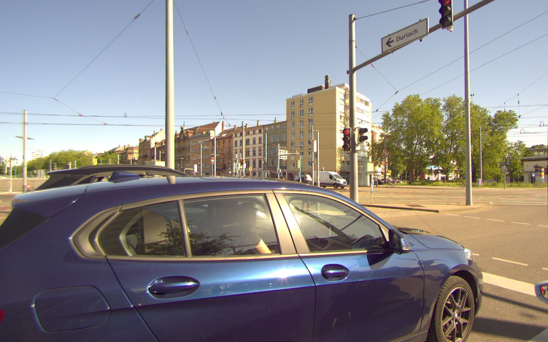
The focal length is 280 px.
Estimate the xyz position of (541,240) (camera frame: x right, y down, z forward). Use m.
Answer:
(6.19, 1.52, 6.56)

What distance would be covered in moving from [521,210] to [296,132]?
213 feet

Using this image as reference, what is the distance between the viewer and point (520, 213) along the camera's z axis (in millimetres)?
11149

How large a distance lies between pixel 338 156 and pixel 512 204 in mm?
55456

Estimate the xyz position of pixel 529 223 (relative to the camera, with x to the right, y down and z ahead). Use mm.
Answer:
(8039, 1535, 8920)

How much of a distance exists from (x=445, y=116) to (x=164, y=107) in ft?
235

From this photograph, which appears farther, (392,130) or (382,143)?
(392,130)

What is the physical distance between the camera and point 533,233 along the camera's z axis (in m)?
7.29

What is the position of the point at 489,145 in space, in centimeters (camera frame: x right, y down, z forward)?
(4721, -590, 6220)

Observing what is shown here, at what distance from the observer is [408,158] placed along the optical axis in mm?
72631

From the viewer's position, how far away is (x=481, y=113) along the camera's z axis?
2729 inches

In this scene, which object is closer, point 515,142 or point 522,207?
point 522,207

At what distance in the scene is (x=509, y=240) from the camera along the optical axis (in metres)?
6.46

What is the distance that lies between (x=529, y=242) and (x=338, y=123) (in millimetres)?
64849

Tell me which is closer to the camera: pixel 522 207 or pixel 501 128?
pixel 522 207

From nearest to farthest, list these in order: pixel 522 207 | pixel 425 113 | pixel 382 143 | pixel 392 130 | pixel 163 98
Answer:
pixel 163 98 → pixel 522 207 → pixel 425 113 → pixel 382 143 → pixel 392 130

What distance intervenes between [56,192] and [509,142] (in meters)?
84.4

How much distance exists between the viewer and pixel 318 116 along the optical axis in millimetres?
70931

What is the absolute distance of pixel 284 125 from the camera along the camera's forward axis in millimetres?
78982

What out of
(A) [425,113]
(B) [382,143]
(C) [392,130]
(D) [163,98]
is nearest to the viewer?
(D) [163,98]

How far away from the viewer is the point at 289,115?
254 feet

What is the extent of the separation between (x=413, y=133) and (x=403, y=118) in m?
5.10

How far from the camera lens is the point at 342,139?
407 inches
